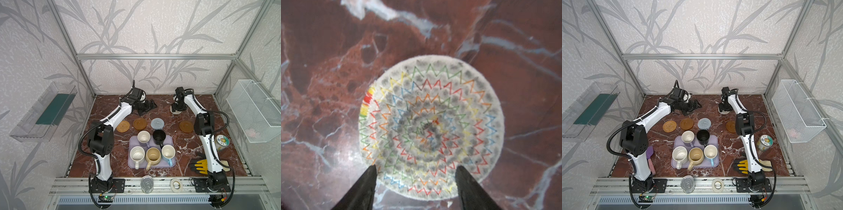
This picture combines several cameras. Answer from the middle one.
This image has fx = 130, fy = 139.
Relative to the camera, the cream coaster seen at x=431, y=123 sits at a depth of 8.7cm.
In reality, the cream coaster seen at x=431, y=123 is 9.9cm wide.
